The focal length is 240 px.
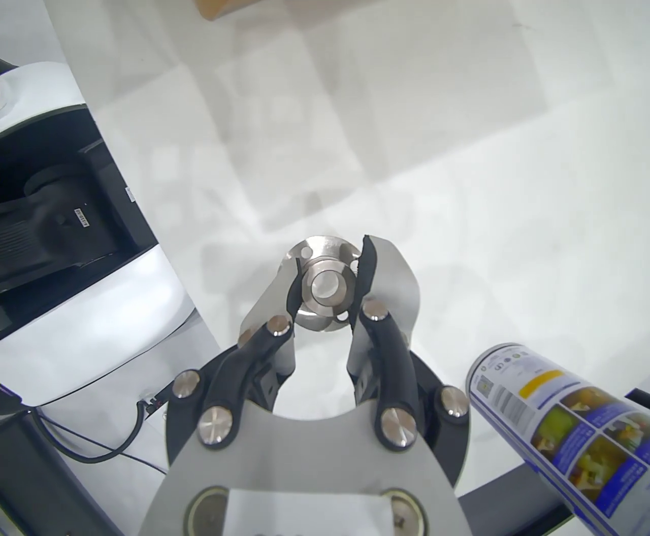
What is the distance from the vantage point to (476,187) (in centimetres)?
17.0

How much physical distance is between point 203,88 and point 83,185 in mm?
517

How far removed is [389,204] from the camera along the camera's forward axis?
16.9 centimetres

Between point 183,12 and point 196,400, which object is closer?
point 196,400

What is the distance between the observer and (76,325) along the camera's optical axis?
402mm

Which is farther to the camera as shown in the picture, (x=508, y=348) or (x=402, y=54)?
(x=508, y=348)

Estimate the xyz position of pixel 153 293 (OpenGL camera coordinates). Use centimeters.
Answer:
(-28.1, -5.7, -43.0)

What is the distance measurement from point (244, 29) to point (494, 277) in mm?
249

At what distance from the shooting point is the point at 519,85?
0.161m

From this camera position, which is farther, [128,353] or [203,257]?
[128,353]

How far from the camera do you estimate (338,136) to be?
0.162 meters

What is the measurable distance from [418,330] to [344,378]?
0.067 metres

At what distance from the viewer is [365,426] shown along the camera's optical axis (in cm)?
6.1

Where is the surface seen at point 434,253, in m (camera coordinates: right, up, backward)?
(0.090, 0.006, -0.175)

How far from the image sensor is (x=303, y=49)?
15.4 cm

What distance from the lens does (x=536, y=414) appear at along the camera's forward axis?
13.1 centimetres

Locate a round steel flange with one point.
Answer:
[326, 289]

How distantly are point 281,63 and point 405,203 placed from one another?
125 mm
